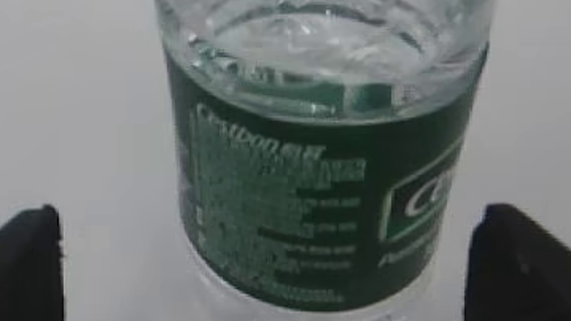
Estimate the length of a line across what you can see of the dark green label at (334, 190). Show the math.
True size: about 5.1 cm
Endpoints: (181, 180), (446, 199)
Apparent size = sqrt((446 - 181)^2 + (199 - 180)^2) = 266 px
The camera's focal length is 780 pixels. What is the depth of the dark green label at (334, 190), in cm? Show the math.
Depth = focal length * true size / apparent size = 780 * 5.1 / 266 = 15.0 cm
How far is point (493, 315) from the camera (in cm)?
10.7
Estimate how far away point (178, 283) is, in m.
0.19
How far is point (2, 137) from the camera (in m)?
0.23
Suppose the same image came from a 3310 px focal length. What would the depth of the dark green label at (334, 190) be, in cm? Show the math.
Depth = focal length * true size / apparent size = 3310 * 5.1 / 266 = 63.5 cm
